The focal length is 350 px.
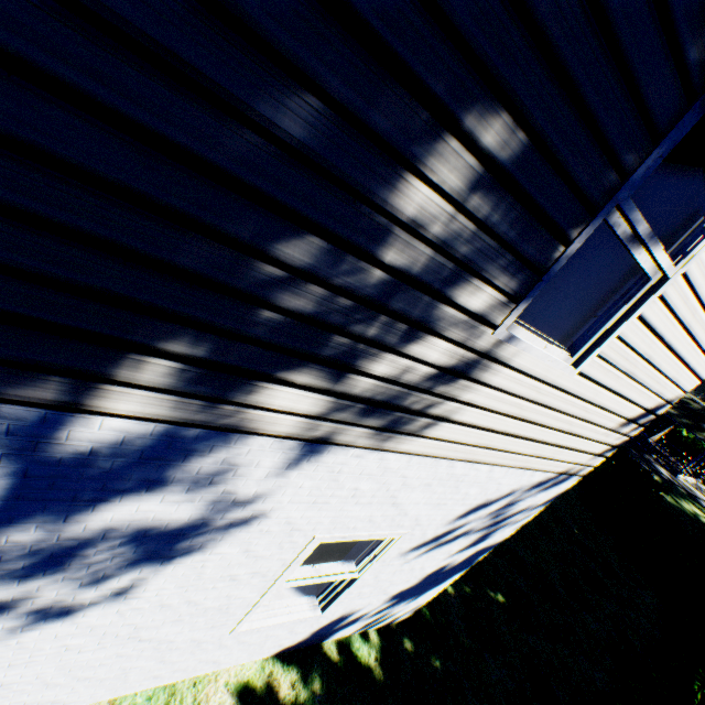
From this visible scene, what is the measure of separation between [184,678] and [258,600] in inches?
61.5

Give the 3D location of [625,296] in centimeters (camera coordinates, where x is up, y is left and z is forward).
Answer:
(36, -175, 226)

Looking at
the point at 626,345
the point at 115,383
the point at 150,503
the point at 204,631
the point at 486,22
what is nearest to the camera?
the point at 486,22

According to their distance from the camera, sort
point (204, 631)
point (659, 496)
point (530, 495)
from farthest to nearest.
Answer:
point (659, 496), point (530, 495), point (204, 631)

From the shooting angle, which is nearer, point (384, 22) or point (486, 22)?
point (384, 22)

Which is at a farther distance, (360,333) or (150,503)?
(150,503)

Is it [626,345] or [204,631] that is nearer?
[626,345]

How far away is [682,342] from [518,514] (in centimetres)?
246

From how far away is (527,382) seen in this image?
233cm

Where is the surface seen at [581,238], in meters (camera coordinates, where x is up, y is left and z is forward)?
(0.54, -1.08, 1.66)

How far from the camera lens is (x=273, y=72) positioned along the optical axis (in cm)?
92

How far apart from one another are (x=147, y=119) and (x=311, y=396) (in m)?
1.18

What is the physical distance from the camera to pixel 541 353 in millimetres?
2146

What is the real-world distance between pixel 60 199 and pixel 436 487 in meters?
2.83

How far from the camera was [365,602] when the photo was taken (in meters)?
4.09

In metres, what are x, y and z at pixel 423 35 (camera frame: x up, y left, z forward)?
(0.88, -0.20, 0.98)

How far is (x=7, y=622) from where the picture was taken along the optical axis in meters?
1.96

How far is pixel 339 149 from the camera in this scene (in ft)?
3.56

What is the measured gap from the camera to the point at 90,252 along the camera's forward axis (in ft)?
3.35

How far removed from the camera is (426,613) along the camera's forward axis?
5.72m

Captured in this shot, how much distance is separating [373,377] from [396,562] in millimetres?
2761

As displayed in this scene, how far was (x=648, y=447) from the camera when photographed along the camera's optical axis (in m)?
33.4

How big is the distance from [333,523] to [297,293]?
76.9 inches
